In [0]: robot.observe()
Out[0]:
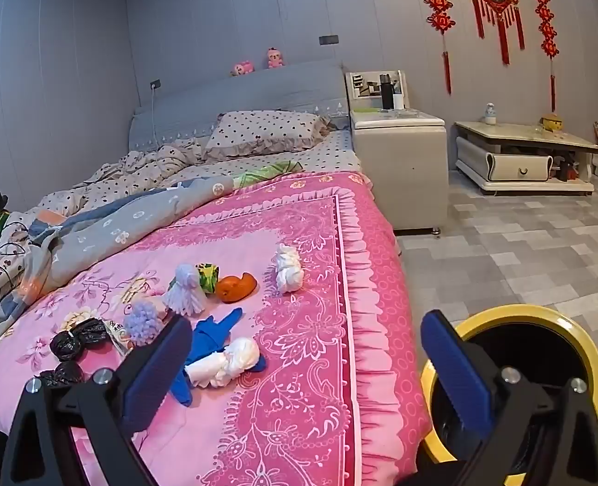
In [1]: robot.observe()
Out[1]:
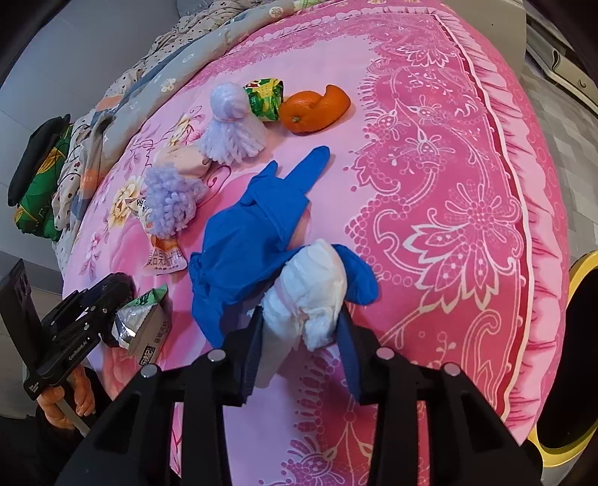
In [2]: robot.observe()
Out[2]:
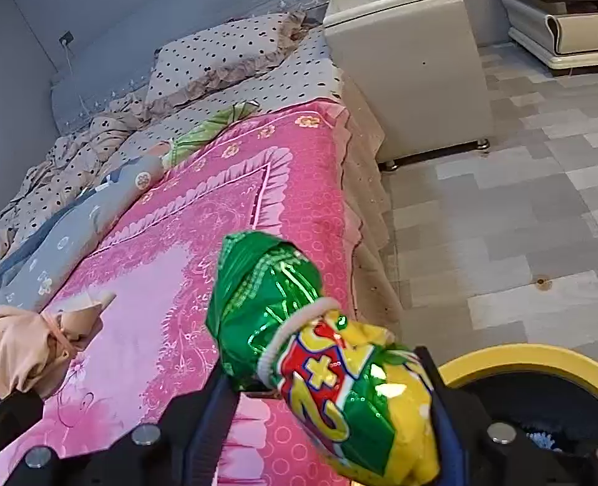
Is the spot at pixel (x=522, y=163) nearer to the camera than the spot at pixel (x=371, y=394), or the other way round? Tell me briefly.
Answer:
the spot at pixel (x=371, y=394)
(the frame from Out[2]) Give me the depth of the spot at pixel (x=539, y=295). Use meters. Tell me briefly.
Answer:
I'd say 0.79 m.
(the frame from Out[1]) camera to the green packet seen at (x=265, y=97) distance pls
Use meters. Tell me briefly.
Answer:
It's roughly 0.19 m from the lens.
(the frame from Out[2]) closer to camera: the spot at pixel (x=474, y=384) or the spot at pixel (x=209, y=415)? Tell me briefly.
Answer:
It looks like the spot at pixel (x=209, y=415) is nearer.
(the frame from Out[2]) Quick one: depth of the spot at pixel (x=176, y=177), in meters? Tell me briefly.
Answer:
0.88 m, roughly.
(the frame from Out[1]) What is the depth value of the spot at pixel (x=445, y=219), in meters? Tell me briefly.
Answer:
Close to 0.11 m.
